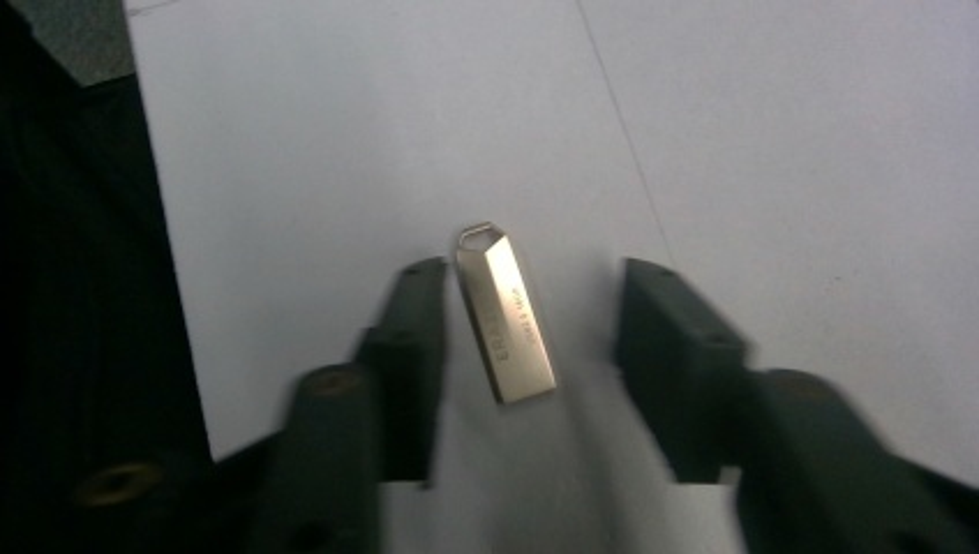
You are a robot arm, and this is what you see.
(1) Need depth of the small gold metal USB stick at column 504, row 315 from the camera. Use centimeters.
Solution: 10.9cm
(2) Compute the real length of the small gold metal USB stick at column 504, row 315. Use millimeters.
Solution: 39mm
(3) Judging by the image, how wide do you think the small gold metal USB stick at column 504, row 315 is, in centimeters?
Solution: 1.3cm
